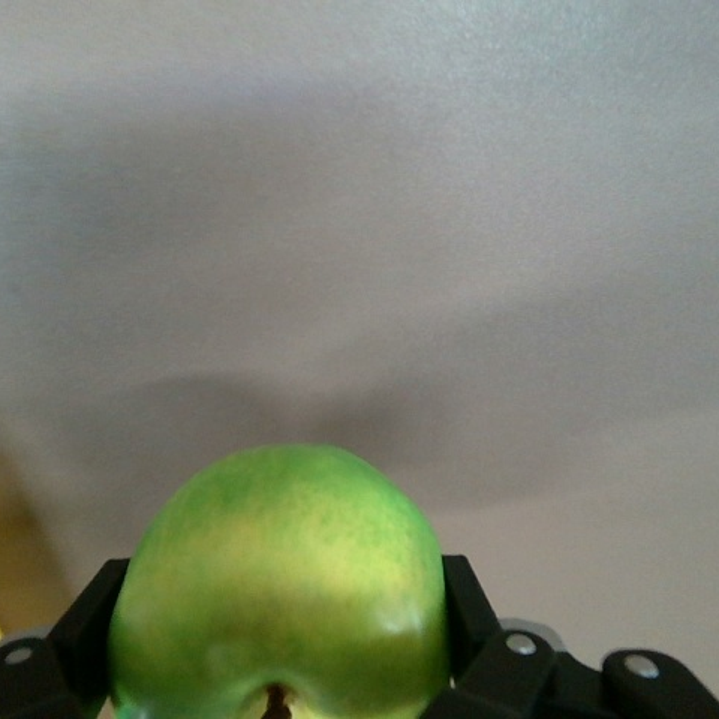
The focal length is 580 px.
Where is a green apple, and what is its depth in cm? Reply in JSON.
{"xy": [283, 592], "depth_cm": 10.9}
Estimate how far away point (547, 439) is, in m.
0.23
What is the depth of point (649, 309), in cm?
20.2
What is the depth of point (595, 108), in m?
0.17
